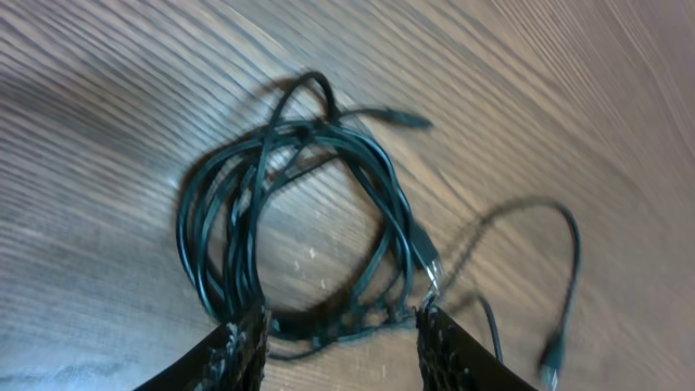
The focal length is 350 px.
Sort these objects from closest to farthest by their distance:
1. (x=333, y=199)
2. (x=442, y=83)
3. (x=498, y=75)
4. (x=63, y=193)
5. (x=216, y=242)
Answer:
1. (x=63, y=193)
2. (x=216, y=242)
3. (x=333, y=199)
4. (x=442, y=83)
5. (x=498, y=75)

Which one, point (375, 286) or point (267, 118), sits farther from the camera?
point (375, 286)

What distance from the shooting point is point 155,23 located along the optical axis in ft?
0.494

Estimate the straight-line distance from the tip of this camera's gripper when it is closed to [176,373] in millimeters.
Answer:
46

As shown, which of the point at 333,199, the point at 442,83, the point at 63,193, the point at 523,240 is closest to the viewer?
the point at 63,193

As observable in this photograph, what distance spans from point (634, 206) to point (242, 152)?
0.403 m

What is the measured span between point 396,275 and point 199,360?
174 mm

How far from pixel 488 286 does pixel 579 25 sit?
0.228 meters

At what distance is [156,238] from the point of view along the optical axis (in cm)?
15.9

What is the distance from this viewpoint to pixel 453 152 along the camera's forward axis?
238 millimetres

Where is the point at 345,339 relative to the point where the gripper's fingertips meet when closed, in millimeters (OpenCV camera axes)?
(-1, 51, 112)

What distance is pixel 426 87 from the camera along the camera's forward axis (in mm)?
221

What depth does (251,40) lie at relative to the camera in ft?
0.556

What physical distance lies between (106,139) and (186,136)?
0.101 feet

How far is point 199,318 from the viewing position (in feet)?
0.561

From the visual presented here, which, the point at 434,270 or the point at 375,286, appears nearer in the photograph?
the point at 375,286

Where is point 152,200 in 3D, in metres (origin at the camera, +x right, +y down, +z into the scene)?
(-0.088, 0.002, 0.157)

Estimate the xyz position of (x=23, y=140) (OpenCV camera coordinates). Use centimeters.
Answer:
(-12.5, -2.1, 13.4)

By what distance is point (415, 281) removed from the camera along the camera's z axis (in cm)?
23.4

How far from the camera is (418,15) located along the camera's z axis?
8.41 inches

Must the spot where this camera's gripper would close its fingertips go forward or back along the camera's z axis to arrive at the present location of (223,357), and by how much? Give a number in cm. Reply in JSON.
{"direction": "back", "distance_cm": 3.1}

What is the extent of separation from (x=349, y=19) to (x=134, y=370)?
20.5 centimetres

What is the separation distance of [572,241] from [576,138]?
0.303ft

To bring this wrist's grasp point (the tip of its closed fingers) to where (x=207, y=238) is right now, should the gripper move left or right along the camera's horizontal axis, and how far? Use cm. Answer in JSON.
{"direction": "left", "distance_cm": 6.6}

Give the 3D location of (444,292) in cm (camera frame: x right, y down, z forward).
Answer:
(6.8, 6.8, 24.8)

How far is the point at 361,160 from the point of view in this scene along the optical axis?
0.200 m

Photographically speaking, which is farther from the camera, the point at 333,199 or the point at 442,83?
the point at 442,83
